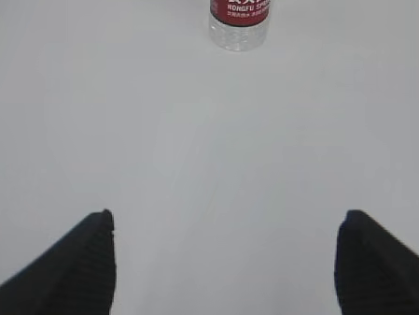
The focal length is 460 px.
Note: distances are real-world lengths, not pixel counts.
What distance is there between the point at [279, 105] and the point at [405, 171]? -> 0.13 meters
From where this photo was taken, how far away is the point at [405, 171]? -> 0.40 meters
How far is the point at [62, 255] from where the picture was taken? -> 0.09 meters
